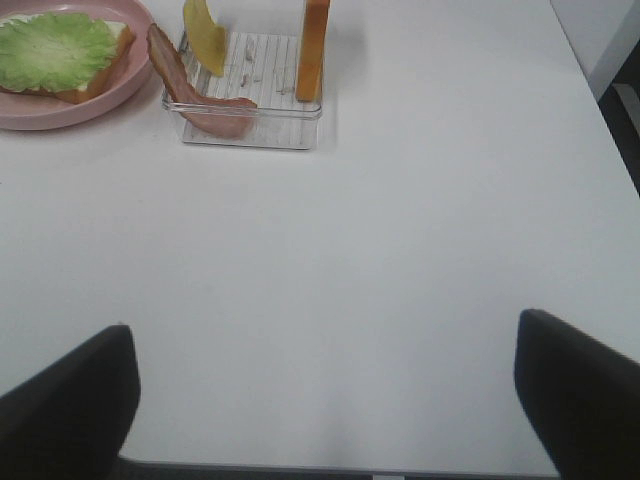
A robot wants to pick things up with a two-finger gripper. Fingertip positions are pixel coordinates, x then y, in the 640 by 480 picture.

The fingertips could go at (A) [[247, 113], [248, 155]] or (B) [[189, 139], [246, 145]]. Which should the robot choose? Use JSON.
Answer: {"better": "A", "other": "too_narrow"}

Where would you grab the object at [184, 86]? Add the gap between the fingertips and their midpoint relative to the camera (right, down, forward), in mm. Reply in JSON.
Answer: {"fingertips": [[124, 79], [224, 81]], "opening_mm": 80, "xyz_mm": [-118, -115, 411]}

